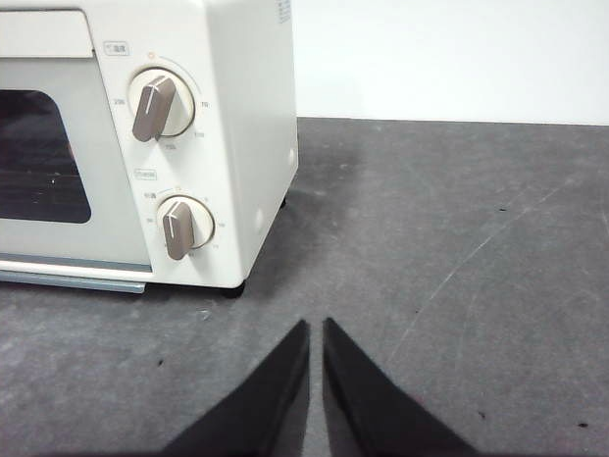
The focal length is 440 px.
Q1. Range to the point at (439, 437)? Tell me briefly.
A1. Its depth is about 0.07 m.

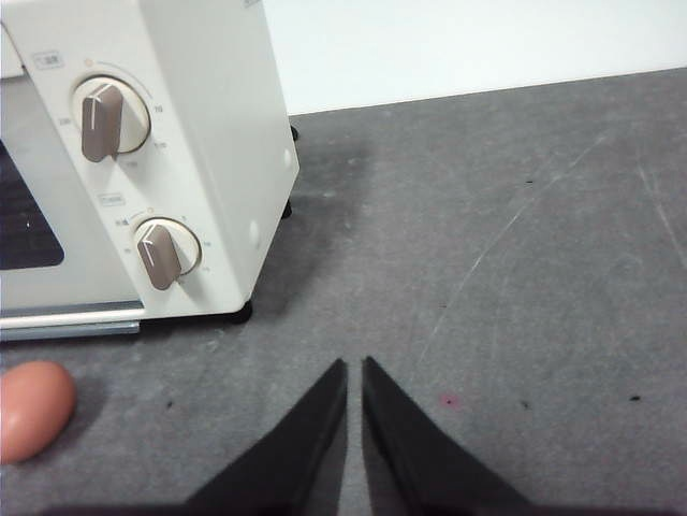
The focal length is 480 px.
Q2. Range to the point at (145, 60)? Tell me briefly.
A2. Its depth is about 0.21 m.

